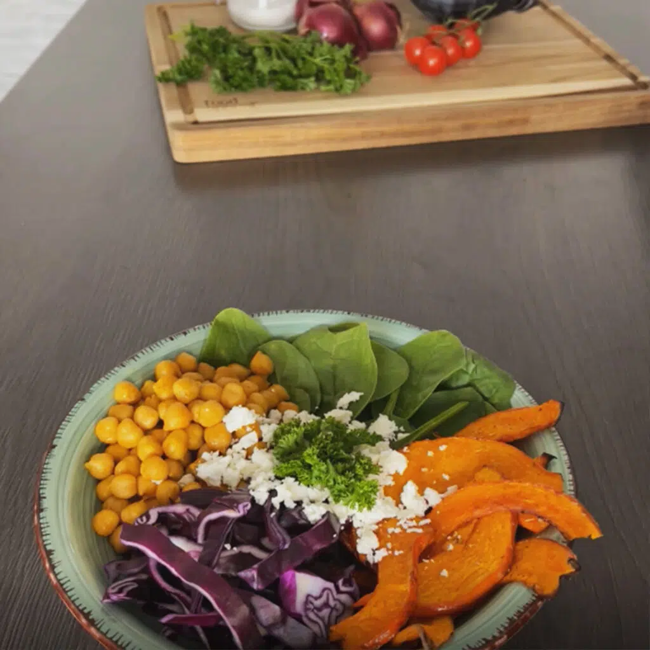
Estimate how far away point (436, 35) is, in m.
0.897
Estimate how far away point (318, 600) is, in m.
0.414
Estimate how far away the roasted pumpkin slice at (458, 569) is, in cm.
42.3
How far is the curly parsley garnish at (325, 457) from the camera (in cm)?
45.5
